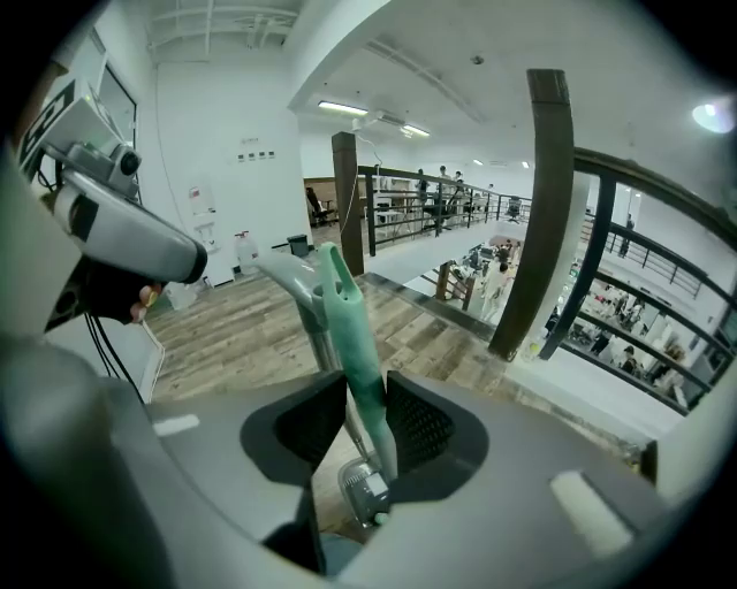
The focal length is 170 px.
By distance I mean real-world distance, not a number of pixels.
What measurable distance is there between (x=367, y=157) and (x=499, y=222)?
4.356m

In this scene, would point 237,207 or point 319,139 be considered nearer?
point 237,207

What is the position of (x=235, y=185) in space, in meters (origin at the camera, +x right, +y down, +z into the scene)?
(-1.637, -1.262, 1.640)

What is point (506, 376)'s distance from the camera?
2.173ft

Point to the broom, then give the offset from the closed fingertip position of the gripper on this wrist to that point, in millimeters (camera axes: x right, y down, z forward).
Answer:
[350,334], offset (-3, -28, -15)

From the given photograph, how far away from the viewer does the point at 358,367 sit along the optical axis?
97 millimetres

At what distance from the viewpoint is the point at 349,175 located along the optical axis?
1.295 m

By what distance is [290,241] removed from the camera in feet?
7.477

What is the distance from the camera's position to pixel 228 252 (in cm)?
182.3

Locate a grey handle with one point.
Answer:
(295, 282)

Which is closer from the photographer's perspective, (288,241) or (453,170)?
(288,241)

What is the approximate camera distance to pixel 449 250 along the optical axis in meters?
2.801

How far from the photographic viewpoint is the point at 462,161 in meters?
4.246

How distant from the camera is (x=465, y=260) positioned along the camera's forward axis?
5251 millimetres

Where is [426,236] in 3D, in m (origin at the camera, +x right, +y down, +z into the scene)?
(0.890, -0.803, 2.552)

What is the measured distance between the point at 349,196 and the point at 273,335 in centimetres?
123.6

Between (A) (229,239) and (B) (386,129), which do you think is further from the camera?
(B) (386,129)

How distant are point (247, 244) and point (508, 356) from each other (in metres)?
2.686

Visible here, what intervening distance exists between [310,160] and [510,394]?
533.6cm
